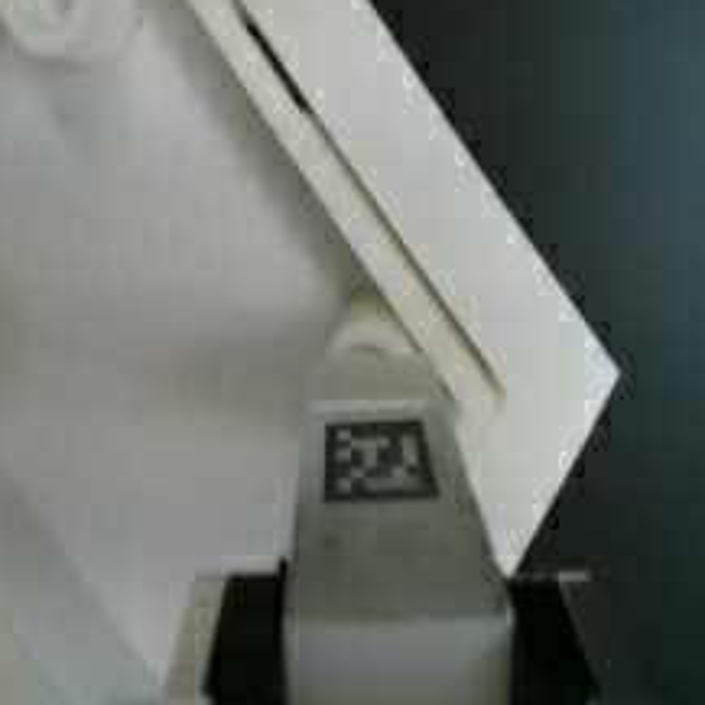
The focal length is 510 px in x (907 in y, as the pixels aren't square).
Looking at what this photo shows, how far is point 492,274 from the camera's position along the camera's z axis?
0.438ft

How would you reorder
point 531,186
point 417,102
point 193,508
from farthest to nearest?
point 193,508
point 531,186
point 417,102

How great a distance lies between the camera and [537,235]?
15.7 cm

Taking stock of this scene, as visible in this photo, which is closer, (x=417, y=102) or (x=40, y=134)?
(x=417, y=102)

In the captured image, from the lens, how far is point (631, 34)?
147 mm

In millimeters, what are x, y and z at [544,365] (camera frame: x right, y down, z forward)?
(51, 2, 135)

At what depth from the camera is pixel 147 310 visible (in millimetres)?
174

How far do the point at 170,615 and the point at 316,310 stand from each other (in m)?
0.085

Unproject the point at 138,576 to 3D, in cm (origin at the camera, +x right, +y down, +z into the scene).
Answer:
(-7.8, 4.6, 18.7)

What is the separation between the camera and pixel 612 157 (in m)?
0.152

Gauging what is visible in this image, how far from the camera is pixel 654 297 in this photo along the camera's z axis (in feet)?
0.509

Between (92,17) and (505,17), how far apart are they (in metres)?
0.115

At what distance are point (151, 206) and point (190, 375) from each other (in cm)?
3.4

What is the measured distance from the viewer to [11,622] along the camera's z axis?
198 millimetres

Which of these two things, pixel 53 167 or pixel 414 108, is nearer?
pixel 414 108

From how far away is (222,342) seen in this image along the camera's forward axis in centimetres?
17.2

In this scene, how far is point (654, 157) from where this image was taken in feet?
0.493

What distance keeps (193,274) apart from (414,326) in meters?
0.077

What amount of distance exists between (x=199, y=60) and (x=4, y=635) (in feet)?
0.481

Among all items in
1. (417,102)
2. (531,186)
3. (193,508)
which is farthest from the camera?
(193,508)

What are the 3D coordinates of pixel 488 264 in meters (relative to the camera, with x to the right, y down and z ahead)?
(0.036, -0.013, 0.133)

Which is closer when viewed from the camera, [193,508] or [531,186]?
[531,186]

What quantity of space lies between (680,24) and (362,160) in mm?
95
